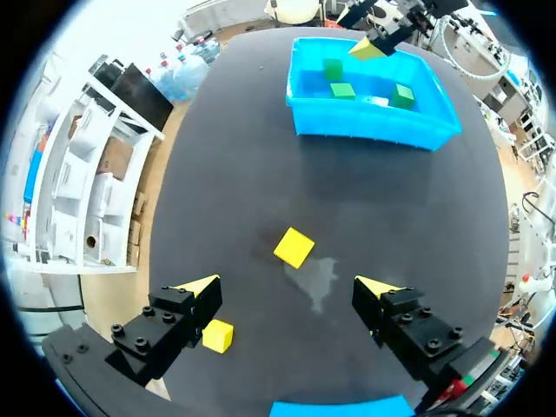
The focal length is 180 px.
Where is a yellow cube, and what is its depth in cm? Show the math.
Pixel: (294, 247)
Endpoints: (285, 261), (302, 234)
Apparent span = sqrt((302 - 285)**2 + (261 - 234)**2) = 32 px
Physical span ~ 3.2 cm
Depth = focal length * physical span / apparent span = 180 * 3.2 / 32 = 18.0 cm
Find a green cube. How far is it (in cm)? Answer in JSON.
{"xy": [402, 99], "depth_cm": 19.7}
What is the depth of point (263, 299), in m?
0.20
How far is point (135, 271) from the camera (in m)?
1.00
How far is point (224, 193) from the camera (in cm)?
23.3
